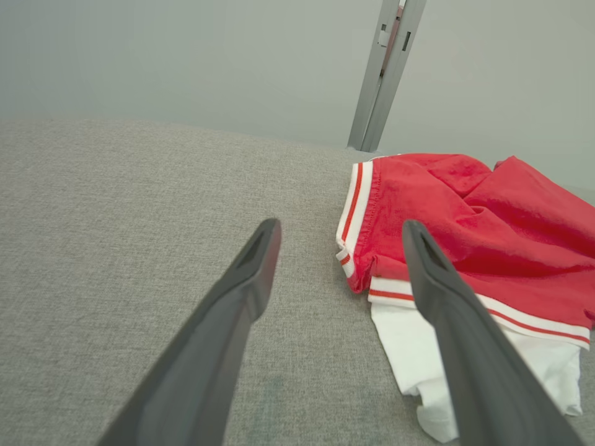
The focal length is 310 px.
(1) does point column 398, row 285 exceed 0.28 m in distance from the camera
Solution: no
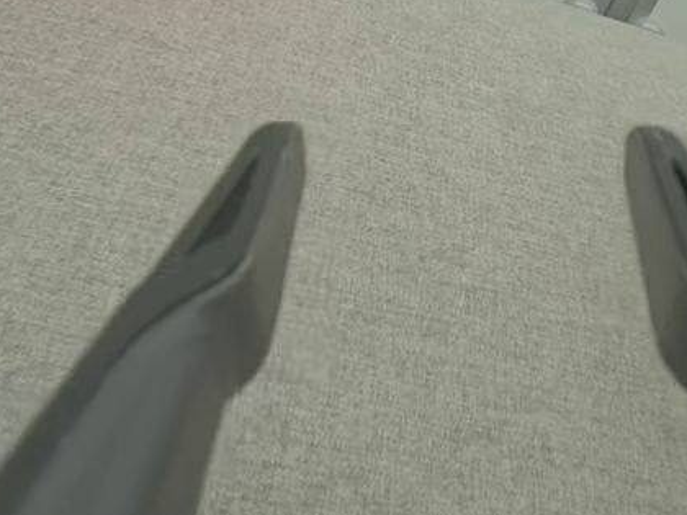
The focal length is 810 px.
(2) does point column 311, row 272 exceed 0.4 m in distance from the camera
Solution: no
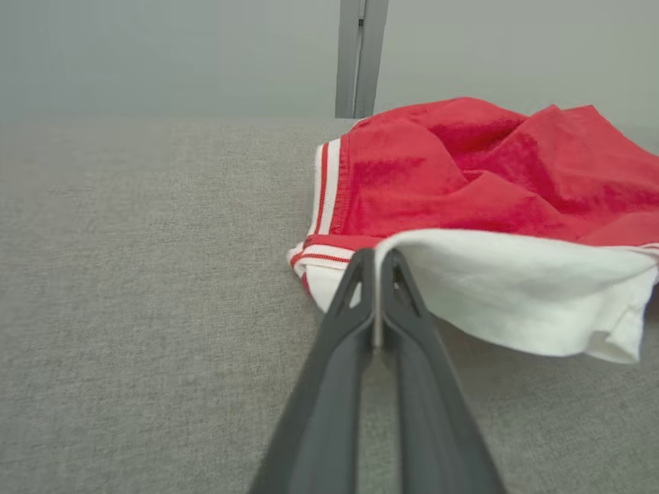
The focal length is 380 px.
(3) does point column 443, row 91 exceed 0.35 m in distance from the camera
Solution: yes
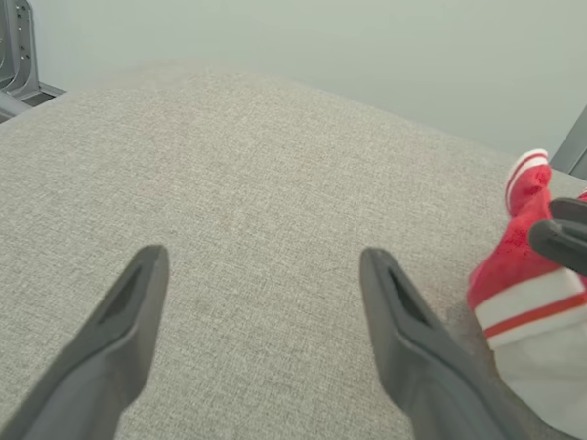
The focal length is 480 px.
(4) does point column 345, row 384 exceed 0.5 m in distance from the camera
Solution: no
